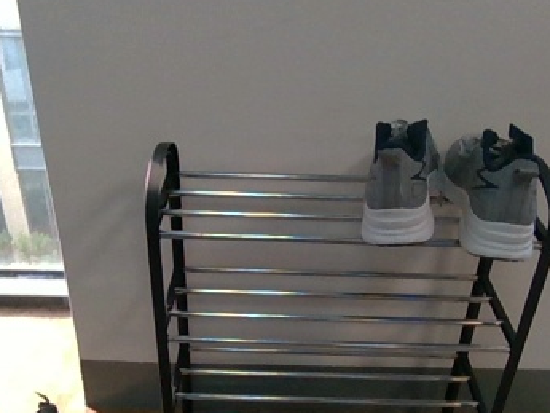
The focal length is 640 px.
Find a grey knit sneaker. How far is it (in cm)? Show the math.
Location: (396, 212)
Endpoints: (396, 242), (404, 121)
Size in pixels = sqrt((404 - 396)^2 + (242 - 121)^2) = 121 px
Actual size ≈ 13.9 cm
Distance = focal length * actual size / size in pixels = 640 * 13.9 / 121 = 73.5 cm
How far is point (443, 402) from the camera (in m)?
1.056
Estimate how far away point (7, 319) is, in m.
1.366
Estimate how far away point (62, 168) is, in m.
0.882
